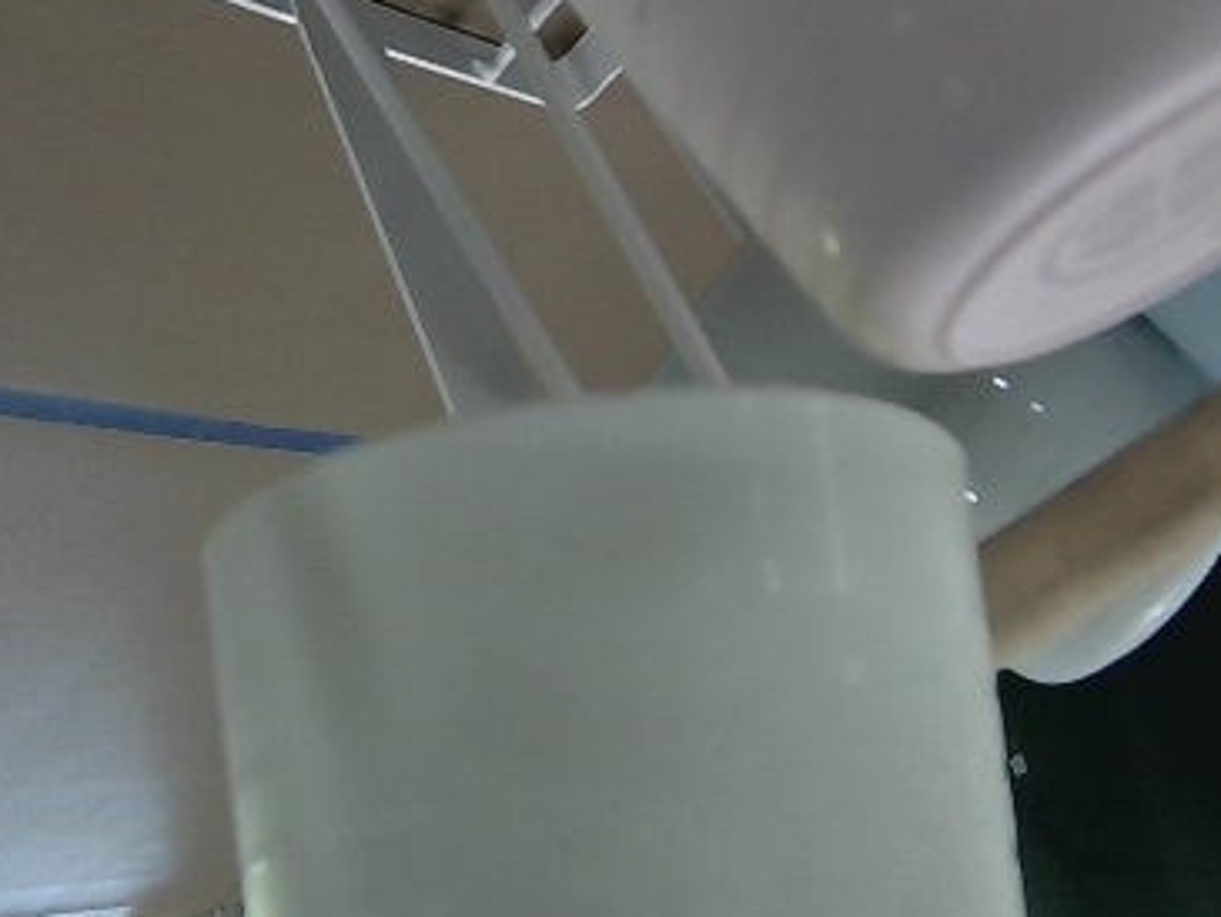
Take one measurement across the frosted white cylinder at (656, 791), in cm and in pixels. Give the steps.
Physical size ≈ 5.9 cm
Edge pixels: (238, 844), (1002, 749)
Size in the image = √((1002 - 238)² + (844 - 749)²) = 770 px
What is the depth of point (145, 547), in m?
0.454
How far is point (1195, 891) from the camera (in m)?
0.584
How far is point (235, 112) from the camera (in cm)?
31.7
